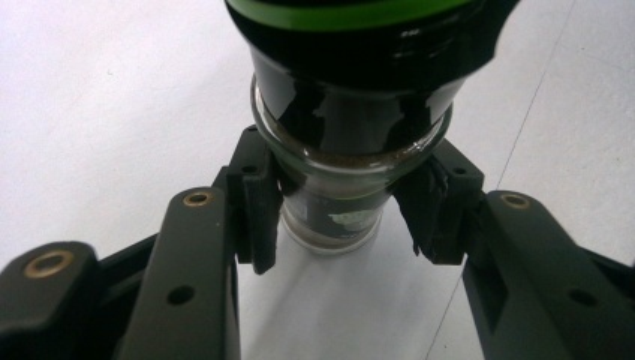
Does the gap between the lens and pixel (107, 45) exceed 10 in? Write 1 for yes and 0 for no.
0
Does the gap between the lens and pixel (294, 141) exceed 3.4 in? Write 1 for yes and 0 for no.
0
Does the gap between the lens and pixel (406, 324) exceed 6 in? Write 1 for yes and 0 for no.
0
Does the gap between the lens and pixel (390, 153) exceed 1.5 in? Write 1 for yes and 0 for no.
1
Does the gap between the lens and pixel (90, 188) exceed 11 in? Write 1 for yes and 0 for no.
0
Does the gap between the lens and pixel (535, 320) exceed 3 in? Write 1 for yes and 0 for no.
0
